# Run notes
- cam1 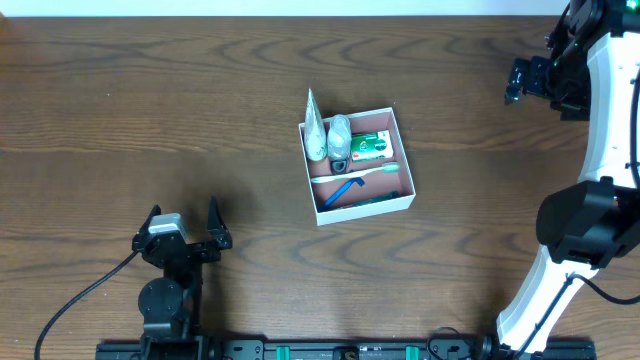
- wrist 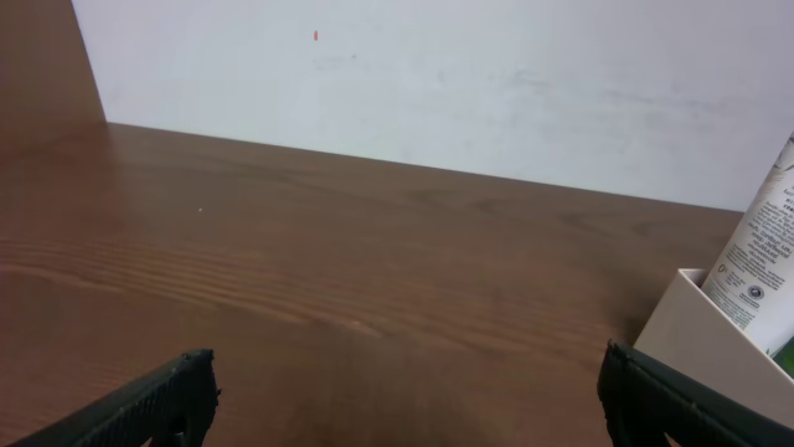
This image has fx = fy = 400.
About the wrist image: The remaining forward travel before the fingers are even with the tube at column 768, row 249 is 5 inches.
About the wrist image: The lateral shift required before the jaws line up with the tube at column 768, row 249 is 8 inches right.
